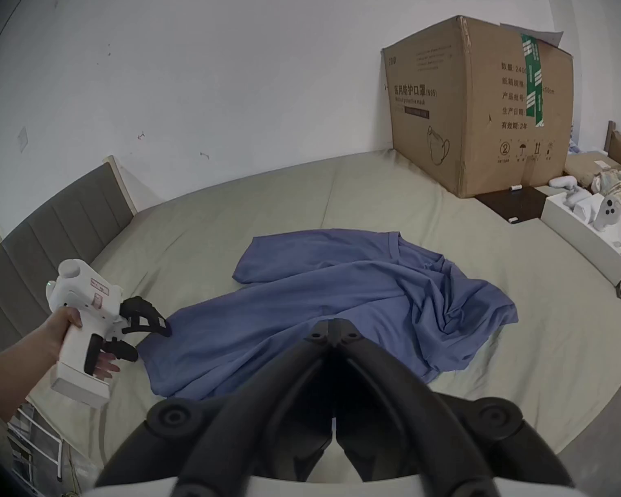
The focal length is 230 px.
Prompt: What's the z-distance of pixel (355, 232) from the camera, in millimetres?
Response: 517 millimetres.

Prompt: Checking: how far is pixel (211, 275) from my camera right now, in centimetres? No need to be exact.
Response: 50 centimetres.

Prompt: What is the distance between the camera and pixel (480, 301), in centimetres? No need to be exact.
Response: 26 centimetres.

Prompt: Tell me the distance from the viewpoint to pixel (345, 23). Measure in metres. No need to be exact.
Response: 0.68 metres.

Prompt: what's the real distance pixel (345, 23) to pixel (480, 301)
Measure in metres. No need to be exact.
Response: 1.14 metres.

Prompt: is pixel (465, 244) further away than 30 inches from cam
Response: No.

